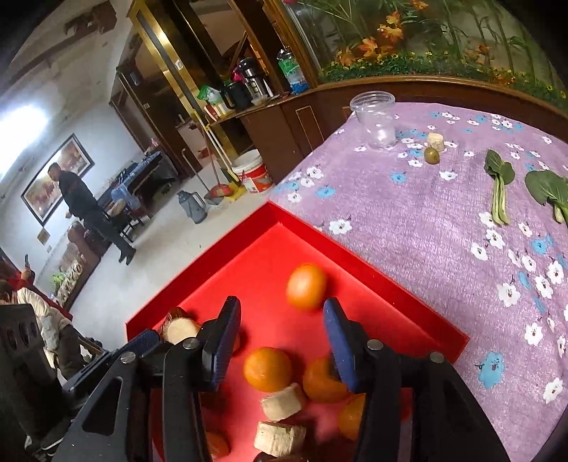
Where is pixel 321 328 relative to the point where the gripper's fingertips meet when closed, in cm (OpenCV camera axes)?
(3.1, 3.0, 3.2)

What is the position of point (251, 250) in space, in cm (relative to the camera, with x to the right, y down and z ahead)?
(-3.3, 0.6, 24.7)

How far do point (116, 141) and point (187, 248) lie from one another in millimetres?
3578

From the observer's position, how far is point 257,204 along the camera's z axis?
1823 mm

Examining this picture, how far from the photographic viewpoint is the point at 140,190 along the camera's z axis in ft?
9.873

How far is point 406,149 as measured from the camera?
279mm

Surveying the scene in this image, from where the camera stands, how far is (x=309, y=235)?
20.4 cm

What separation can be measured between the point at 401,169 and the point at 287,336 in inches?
10.01

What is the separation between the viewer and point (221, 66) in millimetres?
1436

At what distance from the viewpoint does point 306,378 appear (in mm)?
120

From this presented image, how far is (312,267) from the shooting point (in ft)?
0.559

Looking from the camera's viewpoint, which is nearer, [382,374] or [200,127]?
[382,374]

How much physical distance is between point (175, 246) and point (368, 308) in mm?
2162

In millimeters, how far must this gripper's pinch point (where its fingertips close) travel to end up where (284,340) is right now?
56

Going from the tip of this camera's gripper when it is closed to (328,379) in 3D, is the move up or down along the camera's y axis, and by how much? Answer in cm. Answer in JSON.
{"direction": "down", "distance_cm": 4.6}

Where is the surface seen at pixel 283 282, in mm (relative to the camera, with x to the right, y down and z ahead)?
(3, 35, 204)

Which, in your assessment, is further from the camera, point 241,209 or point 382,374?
point 241,209

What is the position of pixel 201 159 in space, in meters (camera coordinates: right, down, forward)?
(-1.441, -1.565, 3.578)

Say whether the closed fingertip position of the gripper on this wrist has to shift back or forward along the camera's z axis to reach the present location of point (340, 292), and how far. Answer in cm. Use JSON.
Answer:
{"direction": "forward", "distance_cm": 4.6}

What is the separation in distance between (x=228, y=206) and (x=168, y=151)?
2049 mm

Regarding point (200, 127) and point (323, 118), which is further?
point (200, 127)

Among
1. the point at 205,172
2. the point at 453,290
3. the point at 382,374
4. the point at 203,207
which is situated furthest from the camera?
the point at 205,172

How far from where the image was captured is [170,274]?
1727 millimetres

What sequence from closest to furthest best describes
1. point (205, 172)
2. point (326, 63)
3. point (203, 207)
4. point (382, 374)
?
point (382, 374) < point (326, 63) < point (203, 207) < point (205, 172)

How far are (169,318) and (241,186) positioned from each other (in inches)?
78.53

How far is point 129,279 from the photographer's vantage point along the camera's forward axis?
80.67 inches

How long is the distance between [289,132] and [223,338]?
141.1 cm
